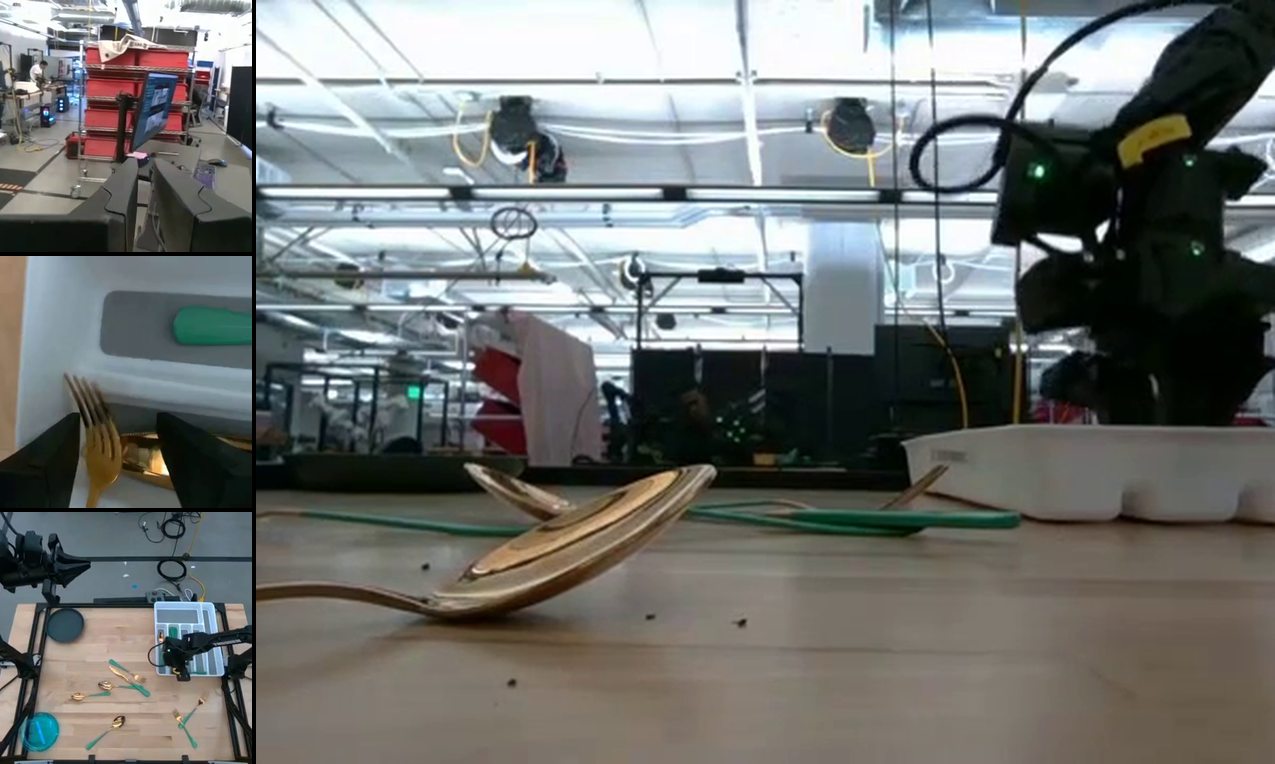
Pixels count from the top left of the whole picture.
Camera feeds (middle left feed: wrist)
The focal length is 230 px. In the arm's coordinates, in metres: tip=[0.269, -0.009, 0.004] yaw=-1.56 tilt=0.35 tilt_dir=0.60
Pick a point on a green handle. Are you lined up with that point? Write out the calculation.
Green handle: pixel (248, 326)
Where the gripper would land: (118, 419)
Gap right in the picture ≈ 0.057 m
Gap up in the picture ≈ 0.044 m
Picture right, in the arm's axes = (cos(yaw), sin(yaw)) = (cos(-1.56), sin(-1.56)) = (0.011, -1.000)
Picture up, in the arm's axes = (-sin(yaw), cos(yaw)) = (1.000, 0.011)
Move = gap right × picture right + gap up × picture up = 0.057 × (0.011, -1.000) + 0.044 × (1.000, 0.011) = (0.045, -0.057) m
Target = tip + move = (0.269, -0.009) + (0.045, -0.057) = (0.314, -0.066) m
Length of the move = √(0.045² + (-0.057)²) = 0.073 m
Lined up (within 0.02 m)? 0.073 ≥ 0.02, so no
